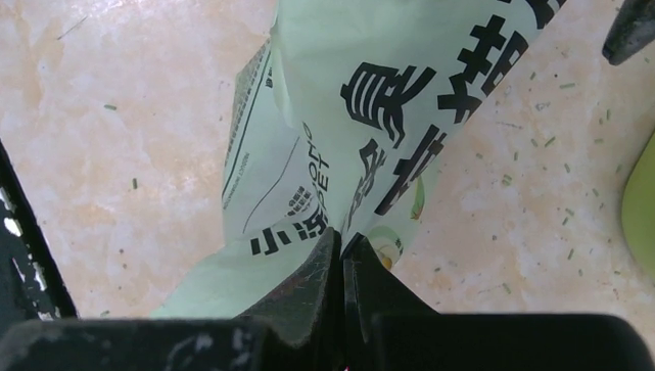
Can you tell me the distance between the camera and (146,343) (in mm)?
34

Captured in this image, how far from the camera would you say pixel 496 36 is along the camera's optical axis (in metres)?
0.10

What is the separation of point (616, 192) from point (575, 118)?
0.06 m

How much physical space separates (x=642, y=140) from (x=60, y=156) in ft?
1.20

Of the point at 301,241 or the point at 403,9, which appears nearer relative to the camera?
the point at 403,9

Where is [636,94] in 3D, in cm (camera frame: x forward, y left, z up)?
(27.7, -20.6, 6.0)

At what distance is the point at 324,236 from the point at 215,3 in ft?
0.61

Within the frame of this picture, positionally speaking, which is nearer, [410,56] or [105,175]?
[410,56]

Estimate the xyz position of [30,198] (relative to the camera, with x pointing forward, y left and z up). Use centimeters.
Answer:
(26.3, 17.0, -0.7)

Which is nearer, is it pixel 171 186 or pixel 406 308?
pixel 406 308

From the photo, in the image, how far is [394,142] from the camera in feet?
0.36

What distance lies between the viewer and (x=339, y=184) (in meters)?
0.13

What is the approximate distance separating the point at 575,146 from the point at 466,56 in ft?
0.71

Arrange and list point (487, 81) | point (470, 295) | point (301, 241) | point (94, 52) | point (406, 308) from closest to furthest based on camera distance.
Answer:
point (406, 308) → point (487, 81) → point (301, 241) → point (94, 52) → point (470, 295)

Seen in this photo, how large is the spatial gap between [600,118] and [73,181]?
1.079ft

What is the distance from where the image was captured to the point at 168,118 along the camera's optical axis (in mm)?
264

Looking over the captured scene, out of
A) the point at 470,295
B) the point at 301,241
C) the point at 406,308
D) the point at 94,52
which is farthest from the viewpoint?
the point at 470,295

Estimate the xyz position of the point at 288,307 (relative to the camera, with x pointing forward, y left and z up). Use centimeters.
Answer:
(8.3, 0.7, -2.3)

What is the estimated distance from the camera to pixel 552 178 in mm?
278

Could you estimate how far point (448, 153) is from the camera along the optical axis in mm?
273

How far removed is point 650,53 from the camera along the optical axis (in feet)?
0.90

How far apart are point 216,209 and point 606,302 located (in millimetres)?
263

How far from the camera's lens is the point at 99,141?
26.3 centimetres
